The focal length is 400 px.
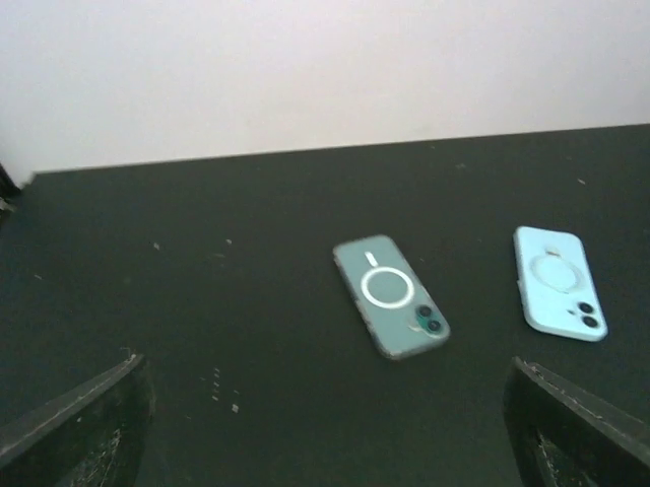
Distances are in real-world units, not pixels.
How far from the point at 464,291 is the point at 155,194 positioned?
1.359ft

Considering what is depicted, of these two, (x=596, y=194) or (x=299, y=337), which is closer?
(x=299, y=337)

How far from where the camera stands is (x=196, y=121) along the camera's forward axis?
56.4 cm

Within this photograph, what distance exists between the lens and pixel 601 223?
0.522m

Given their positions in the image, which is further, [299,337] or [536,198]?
[536,198]

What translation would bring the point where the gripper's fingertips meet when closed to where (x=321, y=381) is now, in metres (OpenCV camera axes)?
(-0.005, 0.090, 0.265)

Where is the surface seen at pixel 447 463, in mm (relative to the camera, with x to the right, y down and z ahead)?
(97, 173, 317)

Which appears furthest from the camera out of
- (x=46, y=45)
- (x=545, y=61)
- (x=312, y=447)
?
(x=545, y=61)

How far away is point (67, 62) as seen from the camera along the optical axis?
0.481 metres

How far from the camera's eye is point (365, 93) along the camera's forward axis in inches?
22.94

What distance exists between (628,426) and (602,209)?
58.7 centimetres

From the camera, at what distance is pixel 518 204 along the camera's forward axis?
54.4 centimetres

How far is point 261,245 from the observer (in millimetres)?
479

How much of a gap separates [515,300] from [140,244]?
17.01 inches

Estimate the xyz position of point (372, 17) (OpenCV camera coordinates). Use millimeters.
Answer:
(59, -293, 508)

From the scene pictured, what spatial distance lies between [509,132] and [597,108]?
6.24 inches

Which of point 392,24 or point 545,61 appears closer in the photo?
point 392,24

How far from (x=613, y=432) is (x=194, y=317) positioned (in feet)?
1.276

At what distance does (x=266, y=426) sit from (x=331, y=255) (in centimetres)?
20.4

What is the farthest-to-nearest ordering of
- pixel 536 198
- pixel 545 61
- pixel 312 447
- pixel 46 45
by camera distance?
pixel 545 61 → pixel 536 198 → pixel 46 45 → pixel 312 447

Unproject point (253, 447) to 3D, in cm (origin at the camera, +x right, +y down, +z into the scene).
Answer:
(-5.9, 16.3, 32.1)

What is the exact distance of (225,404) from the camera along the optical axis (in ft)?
1.132

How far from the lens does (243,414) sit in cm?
33.9

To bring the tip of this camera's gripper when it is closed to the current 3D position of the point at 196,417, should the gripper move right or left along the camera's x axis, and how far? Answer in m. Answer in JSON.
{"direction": "left", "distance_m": 0.110}

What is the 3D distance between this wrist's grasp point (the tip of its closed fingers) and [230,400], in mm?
284

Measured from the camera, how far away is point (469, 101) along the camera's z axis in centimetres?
62.3

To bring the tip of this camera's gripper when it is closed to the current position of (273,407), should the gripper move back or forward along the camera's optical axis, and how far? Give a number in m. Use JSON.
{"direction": "forward", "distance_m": 0.248}
